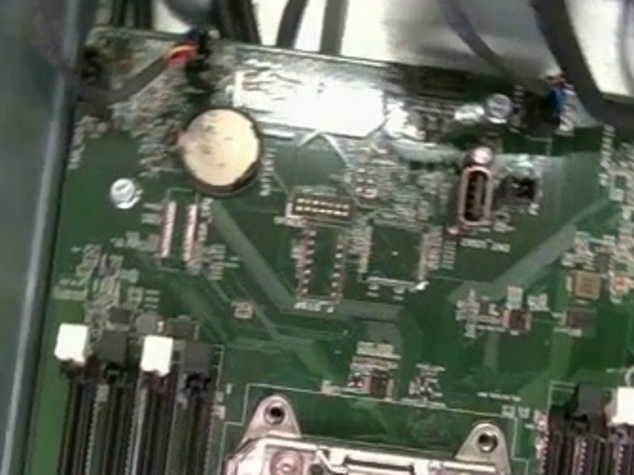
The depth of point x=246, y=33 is 8.6 inches.
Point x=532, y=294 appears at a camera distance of 7.9 inches.
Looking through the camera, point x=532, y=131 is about 8.1 inches away.
